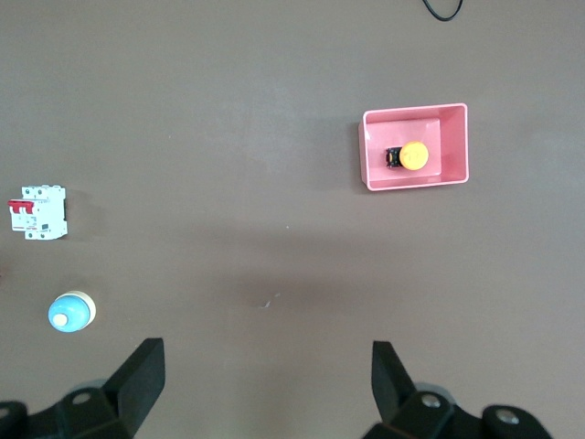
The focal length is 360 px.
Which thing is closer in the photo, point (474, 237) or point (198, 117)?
point (198, 117)

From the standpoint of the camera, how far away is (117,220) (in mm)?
559

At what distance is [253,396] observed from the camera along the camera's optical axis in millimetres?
608

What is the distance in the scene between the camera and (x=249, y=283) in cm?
57.9

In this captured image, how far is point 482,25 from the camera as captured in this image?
0.530 metres

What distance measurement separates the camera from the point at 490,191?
0.567 metres

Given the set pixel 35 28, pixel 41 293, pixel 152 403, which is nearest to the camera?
pixel 152 403

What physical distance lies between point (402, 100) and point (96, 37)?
46.9 centimetres

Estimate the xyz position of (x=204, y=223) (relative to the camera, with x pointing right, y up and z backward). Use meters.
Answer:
(-0.144, -0.004, -0.563)

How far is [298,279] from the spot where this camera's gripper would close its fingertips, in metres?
0.418

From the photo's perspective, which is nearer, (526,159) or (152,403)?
(152,403)

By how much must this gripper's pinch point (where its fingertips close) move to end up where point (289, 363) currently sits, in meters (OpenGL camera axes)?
(0.001, -0.183, -0.437)

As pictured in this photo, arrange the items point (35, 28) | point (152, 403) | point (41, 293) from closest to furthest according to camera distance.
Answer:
point (152, 403) < point (35, 28) < point (41, 293)

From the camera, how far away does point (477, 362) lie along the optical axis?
609 millimetres

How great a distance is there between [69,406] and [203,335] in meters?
0.517

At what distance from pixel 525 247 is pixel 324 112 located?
400 mm

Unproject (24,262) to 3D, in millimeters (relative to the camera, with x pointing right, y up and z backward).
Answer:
(-436, -68, -565)

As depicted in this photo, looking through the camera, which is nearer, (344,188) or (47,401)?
(344,188)

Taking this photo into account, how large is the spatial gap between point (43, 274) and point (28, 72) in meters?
0.312

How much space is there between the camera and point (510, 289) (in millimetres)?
592

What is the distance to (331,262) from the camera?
578 millimetres

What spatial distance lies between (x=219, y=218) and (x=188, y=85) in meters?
0.207

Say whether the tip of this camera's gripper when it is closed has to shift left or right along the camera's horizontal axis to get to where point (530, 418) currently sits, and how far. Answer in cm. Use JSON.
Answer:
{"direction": "right", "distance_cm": 7.6}

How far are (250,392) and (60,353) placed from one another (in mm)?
327

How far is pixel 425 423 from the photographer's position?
0.094 meters

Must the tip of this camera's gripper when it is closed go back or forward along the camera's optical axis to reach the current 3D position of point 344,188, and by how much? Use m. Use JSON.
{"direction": "forward", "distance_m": 0.397}

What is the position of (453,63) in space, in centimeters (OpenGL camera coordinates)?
(24.3, 24.1, -53.7)
